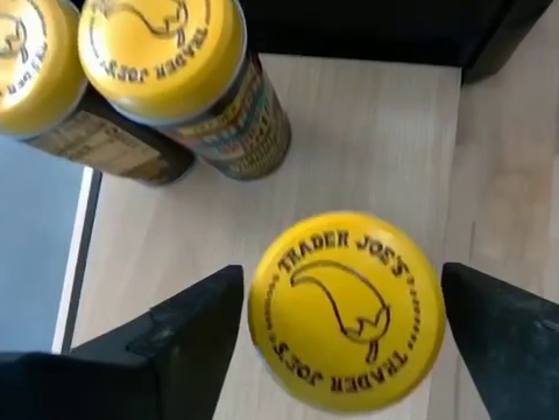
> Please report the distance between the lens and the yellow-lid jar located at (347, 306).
Around 8.3 centimeters
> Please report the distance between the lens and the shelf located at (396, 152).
Around 19.4 centimeters
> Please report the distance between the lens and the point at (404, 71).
Around 19.8 centimeters
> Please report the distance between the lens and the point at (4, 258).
Around 124.6 centimeters
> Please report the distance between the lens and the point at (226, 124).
Around 12.5 centimeters
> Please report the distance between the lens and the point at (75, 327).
Around 21.6 centimeters
